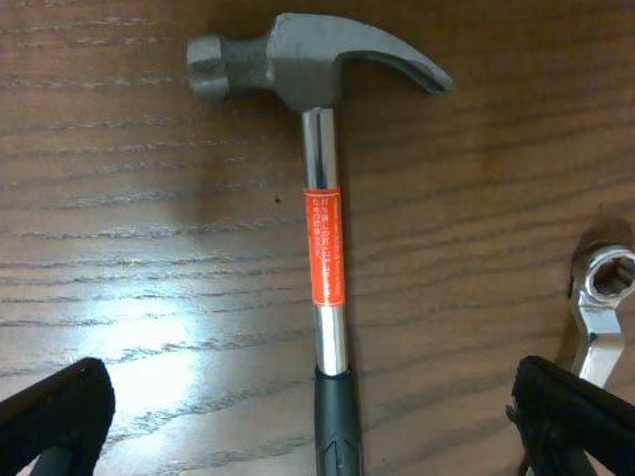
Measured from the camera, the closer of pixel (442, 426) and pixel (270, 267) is pixel (270, 267).
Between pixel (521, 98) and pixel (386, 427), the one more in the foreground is pixel (521, 98).
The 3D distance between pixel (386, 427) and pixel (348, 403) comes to 2.9 cm.
